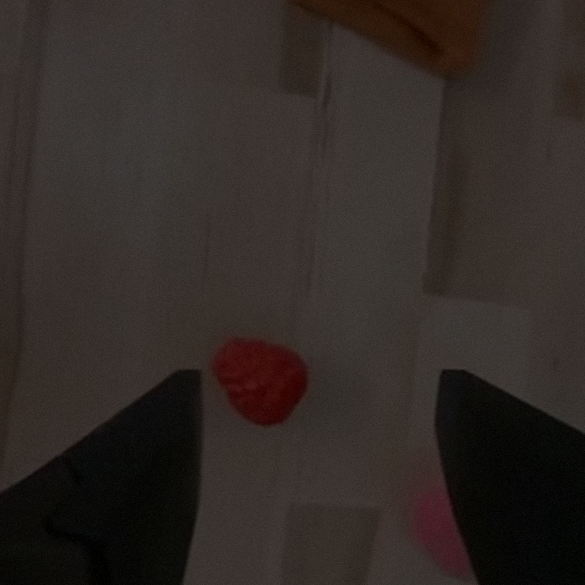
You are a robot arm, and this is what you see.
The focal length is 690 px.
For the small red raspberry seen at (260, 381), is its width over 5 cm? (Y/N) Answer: N.
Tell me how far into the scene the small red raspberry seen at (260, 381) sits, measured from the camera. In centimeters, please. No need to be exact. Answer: Estimated at 19 cm.
